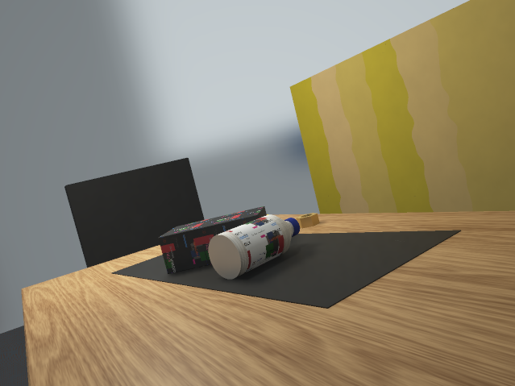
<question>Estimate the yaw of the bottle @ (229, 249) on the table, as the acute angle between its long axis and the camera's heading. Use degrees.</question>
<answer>44</answer>
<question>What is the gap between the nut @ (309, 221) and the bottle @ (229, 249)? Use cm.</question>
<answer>14.6</answer>
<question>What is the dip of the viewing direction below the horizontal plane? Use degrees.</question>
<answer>4</answer>
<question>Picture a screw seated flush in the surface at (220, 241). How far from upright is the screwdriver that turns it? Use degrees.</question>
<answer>90</answer>
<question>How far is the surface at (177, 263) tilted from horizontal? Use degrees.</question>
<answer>90</answer>
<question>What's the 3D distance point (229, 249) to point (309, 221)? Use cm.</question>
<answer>30.4</answer>
